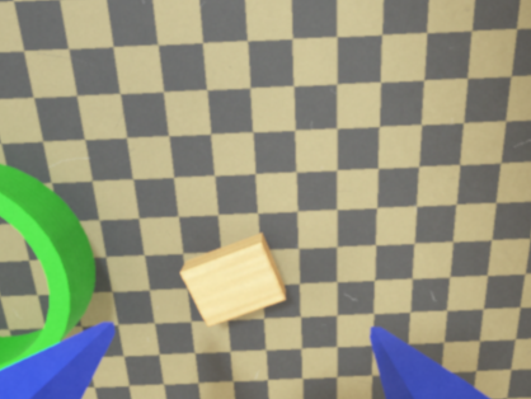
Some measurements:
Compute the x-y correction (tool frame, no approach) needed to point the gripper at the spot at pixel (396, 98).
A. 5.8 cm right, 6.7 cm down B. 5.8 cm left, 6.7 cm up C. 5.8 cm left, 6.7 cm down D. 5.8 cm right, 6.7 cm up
D
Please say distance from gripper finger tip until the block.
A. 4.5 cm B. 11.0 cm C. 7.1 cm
A
